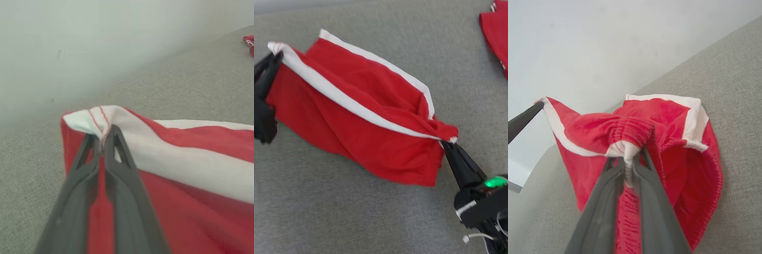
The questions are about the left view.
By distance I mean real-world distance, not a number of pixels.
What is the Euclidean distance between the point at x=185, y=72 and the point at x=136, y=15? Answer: Roughly 18.2 cm.
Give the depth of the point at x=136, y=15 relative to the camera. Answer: Around 49.5 cm.
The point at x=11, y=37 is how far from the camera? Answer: The point at x=11, y=37 sits about 34.3 cm away.
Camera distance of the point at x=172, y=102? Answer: Somewhere near 33.8 cm.
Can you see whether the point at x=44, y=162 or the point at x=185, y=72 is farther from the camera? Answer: The farther one is the point at x=185, y=72.
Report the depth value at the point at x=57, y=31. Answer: Maybe 39.2 cm.
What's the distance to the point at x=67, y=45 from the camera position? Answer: 41.9 cm from the camera.
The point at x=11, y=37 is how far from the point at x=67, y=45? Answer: About 10.2 cm.
